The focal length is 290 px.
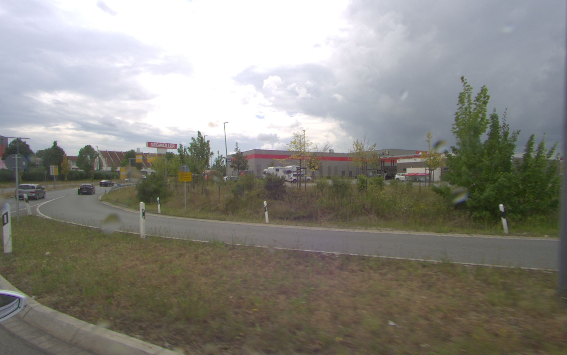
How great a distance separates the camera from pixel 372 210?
1565 centimetres

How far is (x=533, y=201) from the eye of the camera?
12.7 meters

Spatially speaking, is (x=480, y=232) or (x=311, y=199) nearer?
(x=480, y=232)

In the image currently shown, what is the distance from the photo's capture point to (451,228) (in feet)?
38.8

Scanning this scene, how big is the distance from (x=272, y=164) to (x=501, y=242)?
5346 centimetres

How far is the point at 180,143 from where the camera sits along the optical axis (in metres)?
47.0

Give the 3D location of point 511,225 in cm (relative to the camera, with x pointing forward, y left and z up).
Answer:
(1241, -977, -177)

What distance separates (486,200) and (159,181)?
28.7m

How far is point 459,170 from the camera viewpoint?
47.2 feet

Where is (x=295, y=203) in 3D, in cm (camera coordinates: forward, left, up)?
(1818, -72, -126)

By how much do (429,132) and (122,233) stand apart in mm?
22461

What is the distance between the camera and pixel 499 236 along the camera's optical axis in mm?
9982

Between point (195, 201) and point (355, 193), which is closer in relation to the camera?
point (355, 193)

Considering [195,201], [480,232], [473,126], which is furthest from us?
[195,201]

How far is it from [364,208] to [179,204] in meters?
16.4

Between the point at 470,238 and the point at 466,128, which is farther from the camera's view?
the point at 466,128

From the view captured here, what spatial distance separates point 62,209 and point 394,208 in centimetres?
2251

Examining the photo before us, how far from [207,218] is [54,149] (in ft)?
264

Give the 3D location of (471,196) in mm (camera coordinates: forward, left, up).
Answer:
(14486, -9385, -670)

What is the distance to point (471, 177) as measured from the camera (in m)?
13.9

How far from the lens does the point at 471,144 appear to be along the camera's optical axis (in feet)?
47.5

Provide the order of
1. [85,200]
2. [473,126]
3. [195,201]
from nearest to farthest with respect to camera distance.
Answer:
[473,126] < [195,201] < [85,200]

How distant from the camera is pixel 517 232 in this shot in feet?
36.0
